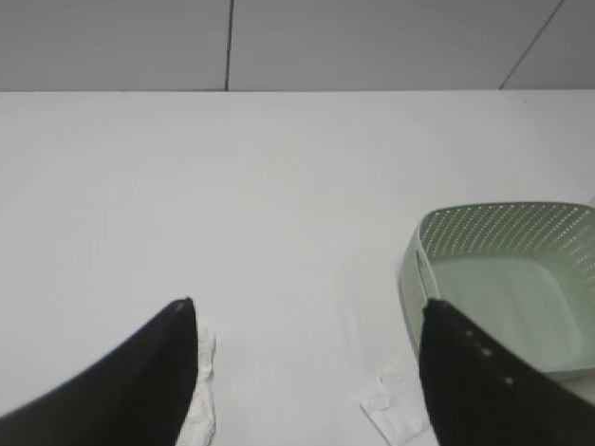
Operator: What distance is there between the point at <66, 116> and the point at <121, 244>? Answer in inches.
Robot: About 6.8 in.
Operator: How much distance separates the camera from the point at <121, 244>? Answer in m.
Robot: About 0.450 m.
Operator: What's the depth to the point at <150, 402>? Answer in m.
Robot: About 0.089 m.
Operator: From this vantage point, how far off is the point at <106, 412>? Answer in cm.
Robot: About 7.2 cm.
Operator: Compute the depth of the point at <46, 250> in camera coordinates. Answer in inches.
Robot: About 17.1 in.
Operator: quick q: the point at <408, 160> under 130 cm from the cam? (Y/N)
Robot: Y.
